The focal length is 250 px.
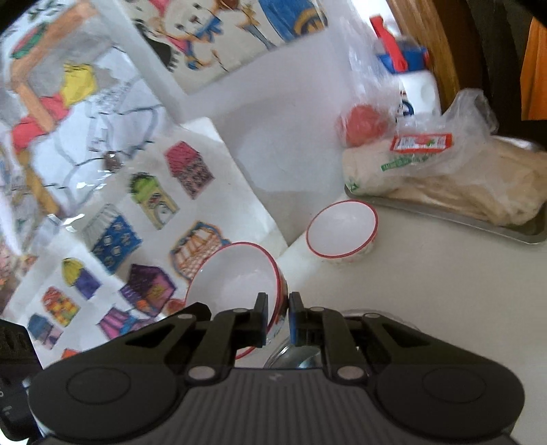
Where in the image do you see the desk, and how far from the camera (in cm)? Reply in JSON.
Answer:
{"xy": [427, 291], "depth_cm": 21.8}

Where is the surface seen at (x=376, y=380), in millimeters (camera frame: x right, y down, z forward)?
(24, 35, 51)

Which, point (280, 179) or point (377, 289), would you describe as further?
point (280, 179)

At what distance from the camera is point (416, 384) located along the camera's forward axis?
0.151 feet

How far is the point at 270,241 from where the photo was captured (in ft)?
1.120

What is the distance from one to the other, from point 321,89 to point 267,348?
13.75 inches

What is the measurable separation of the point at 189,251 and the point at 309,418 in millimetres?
276

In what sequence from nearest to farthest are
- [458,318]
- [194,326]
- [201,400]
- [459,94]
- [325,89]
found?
[201,400]
[194,326]
[458,318]
[459,94]
[325,89]

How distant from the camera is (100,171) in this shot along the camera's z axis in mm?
208

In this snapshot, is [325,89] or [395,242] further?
[325,89]

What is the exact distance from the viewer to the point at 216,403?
0.045 metres

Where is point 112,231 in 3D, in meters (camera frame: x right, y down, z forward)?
(-0.178, -0.007, 0.234)

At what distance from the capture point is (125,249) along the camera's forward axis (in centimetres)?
24.8

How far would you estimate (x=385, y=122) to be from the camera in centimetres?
29.3

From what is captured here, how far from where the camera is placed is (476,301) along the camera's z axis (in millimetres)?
180

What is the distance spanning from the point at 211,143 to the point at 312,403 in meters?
0.270

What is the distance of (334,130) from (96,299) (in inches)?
15.66

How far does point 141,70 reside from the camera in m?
0.192
